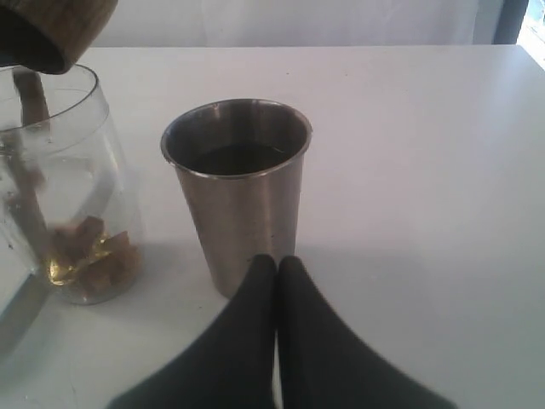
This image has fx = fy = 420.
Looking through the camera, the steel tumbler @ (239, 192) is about 8.7 inches away.
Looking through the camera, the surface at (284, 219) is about 10.1 inches away.
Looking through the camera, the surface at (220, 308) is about 11.7 inches away.
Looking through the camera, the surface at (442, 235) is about 13.6 inches away.
